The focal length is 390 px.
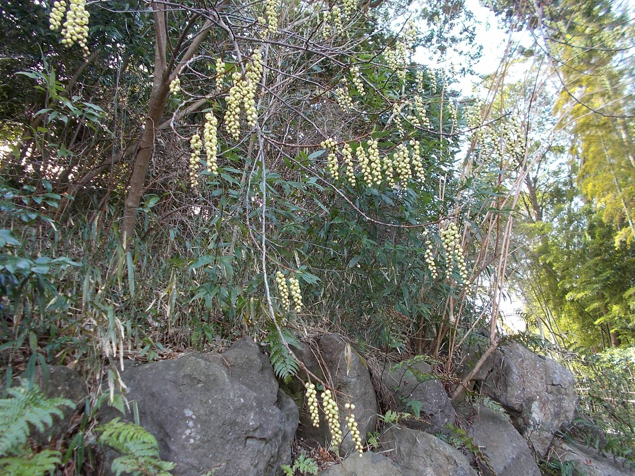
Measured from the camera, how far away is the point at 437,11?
4211 millimetres

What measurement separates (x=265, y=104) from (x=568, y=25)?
7.77 ft

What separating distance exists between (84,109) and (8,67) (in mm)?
1018

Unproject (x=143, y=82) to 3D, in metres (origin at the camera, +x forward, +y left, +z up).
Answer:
(2.83, 1.28, 1.14)

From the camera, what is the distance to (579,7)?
306 centimetres

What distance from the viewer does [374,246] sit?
245 centimetres

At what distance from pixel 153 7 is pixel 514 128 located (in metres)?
2.02

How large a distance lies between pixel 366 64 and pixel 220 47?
117 centimetres

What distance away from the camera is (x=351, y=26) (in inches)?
131

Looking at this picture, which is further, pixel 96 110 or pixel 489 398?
pixel 489 398

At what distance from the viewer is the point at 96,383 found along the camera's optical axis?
177cm

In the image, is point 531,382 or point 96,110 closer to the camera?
point 96,110

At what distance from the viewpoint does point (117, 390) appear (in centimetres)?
174

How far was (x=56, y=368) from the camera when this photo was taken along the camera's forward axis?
170 cm

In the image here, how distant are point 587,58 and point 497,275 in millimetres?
1904

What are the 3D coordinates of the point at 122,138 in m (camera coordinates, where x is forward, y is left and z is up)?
(2.32, 1.18, 0.60)

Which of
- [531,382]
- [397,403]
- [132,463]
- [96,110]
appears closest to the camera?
[132,463]

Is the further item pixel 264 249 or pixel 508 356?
pixel 508 356

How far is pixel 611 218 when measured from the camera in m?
6.59

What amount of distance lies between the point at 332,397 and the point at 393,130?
2001 mm

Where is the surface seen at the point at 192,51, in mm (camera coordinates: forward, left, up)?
(2066, 673, 1002)

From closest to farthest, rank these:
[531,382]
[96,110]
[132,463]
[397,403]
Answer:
[132,463] < [96,110] < [397,403] < [531,382]

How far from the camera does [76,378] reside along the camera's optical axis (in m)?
1.73
